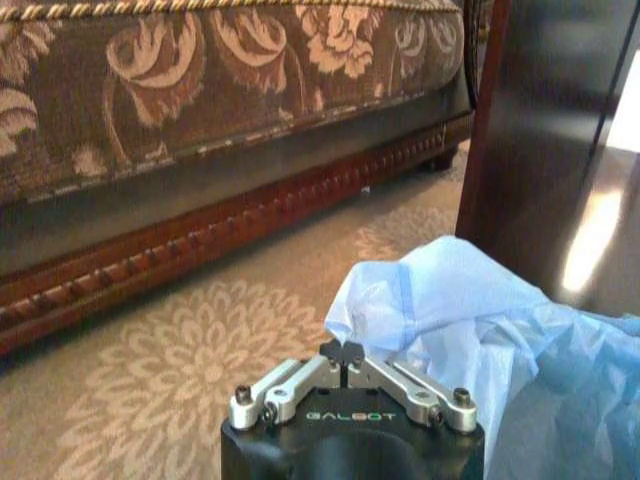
- Which has the larger distance to the camera, the garbage bag at (469, 320) or the spot at (367, 381)?
A) the spot at (367, 381) B) the garbage bag at (469, 320)
- B
- How long would a straight line from the spot at (609, 104) to the spot at (361, 195) be?
A) 92.8 cm B) 201.0 cm C) 63.1 cm D) 136.6 cm
- A
- How far is the glossy dark wood cabinet at (559, 150) from the garbage bag at (469, 320)?
A) 90.9 cm B) 246.5 cm C) 149.7 cm
- A
- Camera distance of the spot at (472, 189)?
A) 30.1 cm B) 62.2 cm
- B
